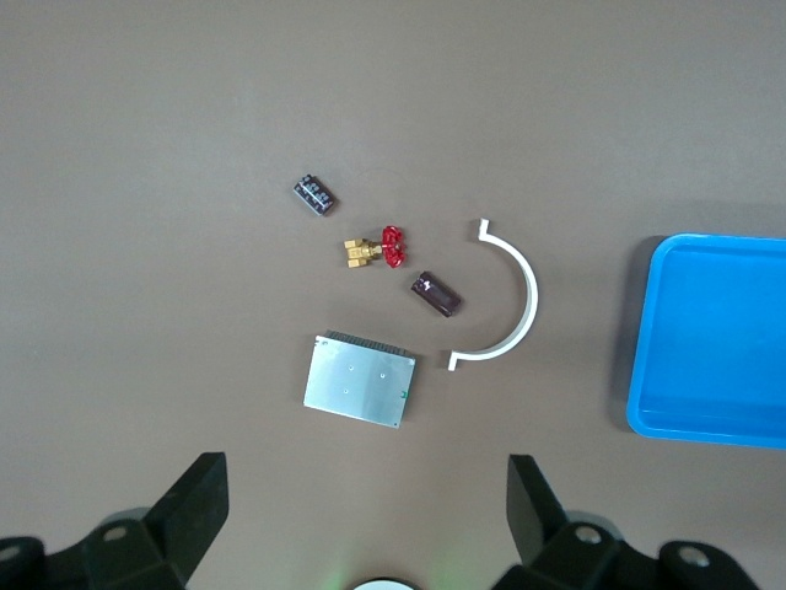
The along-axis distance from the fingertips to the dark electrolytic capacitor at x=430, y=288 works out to 44.0cm.
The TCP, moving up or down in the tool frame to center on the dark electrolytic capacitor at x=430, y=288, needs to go 3.9cm up.
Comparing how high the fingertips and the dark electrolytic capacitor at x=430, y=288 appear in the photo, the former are lower.
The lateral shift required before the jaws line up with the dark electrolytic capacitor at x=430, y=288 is 5.2cm to the right.
